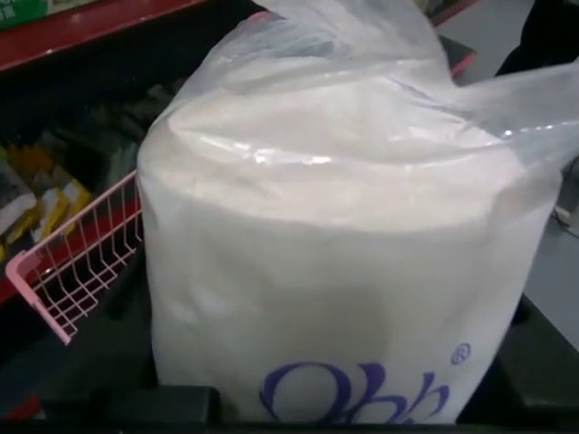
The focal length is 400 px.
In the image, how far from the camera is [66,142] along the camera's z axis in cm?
89.7

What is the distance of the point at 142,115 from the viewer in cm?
102.2

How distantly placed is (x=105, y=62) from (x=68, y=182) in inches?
12.94

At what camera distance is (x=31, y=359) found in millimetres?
1000

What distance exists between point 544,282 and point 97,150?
5.403 ft

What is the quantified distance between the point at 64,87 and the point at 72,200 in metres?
0.302

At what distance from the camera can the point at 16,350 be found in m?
0.989

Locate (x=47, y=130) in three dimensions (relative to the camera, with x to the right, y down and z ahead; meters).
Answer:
(-0.571, -0.204, 0.905)

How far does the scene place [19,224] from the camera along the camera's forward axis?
29.82 inches

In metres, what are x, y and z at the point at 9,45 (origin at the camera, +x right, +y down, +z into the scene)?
(-0.367, -0.226, 0.499)

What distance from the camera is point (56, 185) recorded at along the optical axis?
2.639 ft

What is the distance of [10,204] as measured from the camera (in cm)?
73.6

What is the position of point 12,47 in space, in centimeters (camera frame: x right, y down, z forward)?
(-36.5, -22.4, 50.2)

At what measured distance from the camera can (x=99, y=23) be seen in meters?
0.573

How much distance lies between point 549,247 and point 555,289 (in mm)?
189

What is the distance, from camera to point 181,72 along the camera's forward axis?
3.706 feet
